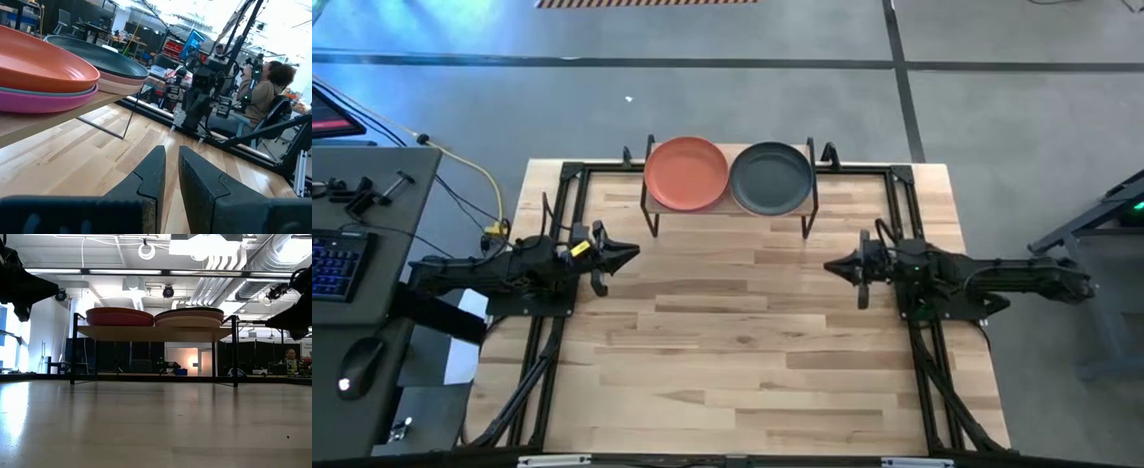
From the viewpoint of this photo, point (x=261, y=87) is 1980 mm away.
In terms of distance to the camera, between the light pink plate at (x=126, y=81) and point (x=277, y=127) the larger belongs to point (x=277, y=127).
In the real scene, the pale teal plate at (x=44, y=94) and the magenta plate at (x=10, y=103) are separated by 26 mm, point to point.
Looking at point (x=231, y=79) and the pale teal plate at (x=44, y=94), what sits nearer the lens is the pale teal plate at (x=44, y=94).
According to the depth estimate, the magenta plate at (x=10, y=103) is 168 mm from the camera.
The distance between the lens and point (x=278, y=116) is 2149 mm.
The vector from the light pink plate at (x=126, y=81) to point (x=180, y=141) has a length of 392 mm.
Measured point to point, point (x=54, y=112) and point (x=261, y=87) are 2092 mm apart.
